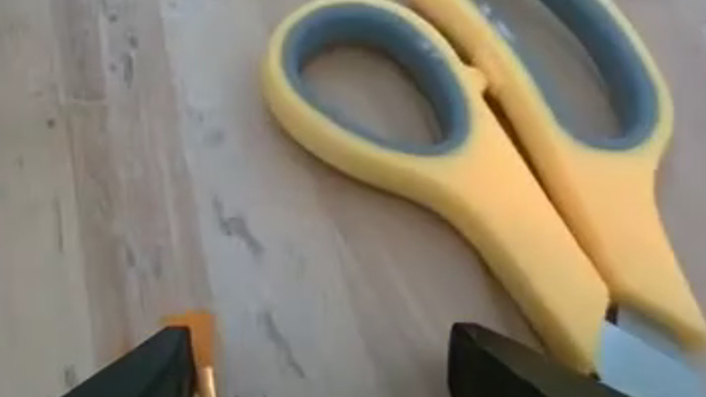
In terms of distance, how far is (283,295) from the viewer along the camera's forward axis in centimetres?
10.8

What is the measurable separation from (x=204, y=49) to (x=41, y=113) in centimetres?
3.4

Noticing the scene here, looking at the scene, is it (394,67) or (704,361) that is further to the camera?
(394,67)

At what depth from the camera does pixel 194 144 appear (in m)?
0.120

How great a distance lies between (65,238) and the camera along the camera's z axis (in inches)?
4.27

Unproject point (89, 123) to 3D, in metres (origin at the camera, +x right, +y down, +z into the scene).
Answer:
(-0.050, -0.014, 0.119)

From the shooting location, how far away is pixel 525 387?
0.084 metres

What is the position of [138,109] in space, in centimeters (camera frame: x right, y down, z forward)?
(-4.1, -1.7, 12.2)

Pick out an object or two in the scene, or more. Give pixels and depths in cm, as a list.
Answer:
- yellow scissors (515, 166): 11.6 cm

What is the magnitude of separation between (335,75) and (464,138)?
0.029 m

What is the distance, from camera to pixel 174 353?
90 millimetres

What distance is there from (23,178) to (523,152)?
0.091 m

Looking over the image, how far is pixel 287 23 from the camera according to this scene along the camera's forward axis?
0.414 ft

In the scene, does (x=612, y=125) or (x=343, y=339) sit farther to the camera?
(x=612, y=125)

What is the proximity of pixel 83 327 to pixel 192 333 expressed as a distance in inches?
0.72

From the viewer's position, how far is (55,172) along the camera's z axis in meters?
0.114

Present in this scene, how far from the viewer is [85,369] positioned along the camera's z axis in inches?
3.89
